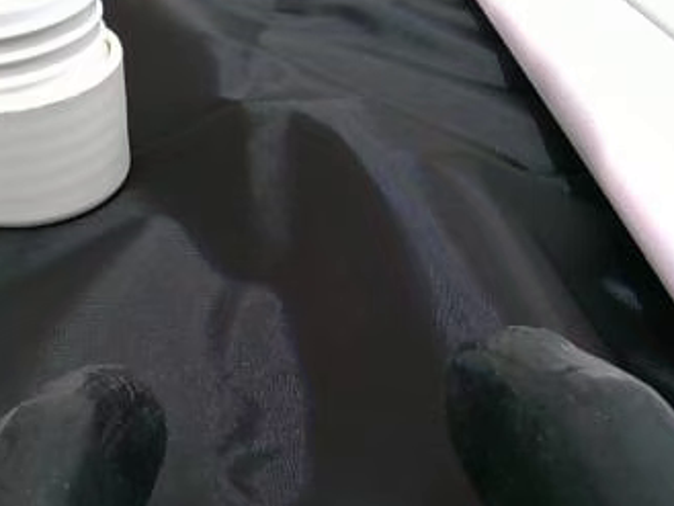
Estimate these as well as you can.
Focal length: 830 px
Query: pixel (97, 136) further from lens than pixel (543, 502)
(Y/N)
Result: Y
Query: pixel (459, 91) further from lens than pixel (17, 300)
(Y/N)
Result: Y
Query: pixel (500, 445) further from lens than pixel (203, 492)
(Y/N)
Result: N
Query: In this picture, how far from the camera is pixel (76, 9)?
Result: 20.9 centimeters
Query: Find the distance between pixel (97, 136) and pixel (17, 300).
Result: 5.1 centimeters
